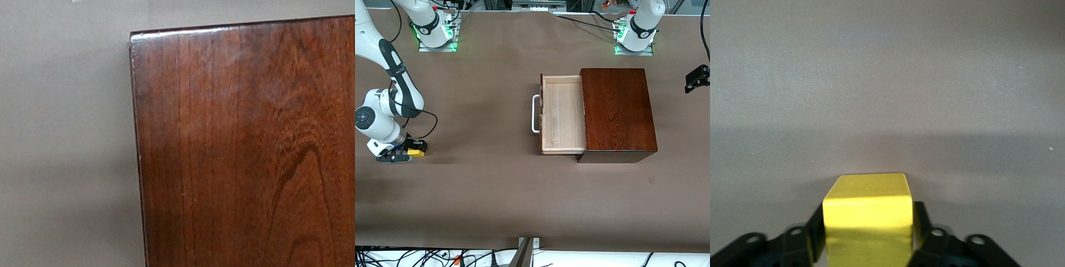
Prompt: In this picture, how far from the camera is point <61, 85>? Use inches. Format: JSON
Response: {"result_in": 22.3}

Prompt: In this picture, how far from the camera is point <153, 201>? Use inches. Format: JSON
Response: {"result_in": 15.4}

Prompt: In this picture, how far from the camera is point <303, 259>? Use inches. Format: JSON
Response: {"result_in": 16.7}

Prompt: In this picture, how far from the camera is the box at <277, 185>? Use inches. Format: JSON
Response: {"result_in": 16.0}

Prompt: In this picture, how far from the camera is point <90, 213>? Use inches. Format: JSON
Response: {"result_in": 23.7}

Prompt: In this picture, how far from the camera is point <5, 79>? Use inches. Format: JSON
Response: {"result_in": 21.8}

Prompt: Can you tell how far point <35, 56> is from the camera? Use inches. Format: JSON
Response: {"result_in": 21.8}

